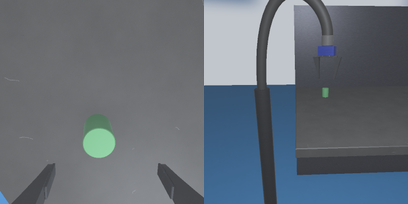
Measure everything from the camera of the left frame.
The straight-line distance between the spot at pixel (26, 151) and the cylinder located at (98, 136) is 4.2 inches.
Seen from the camera, the cylinder located at (98, 136) lies at a depth of 7.6 inches.
Compared with the spot at pixel (164, 15), the spot at pixel (69, 183) is farther from the lens by 1.7 inches.
Measured in 3D, the distance from the spot at pixel (174, 165) to the spot at pixel (156, 27) is 6.9 inches.
The real-world distance between the spot at pixel (164, 15) and the spot at pixel (69, 183) is approximately 9.2 inches.
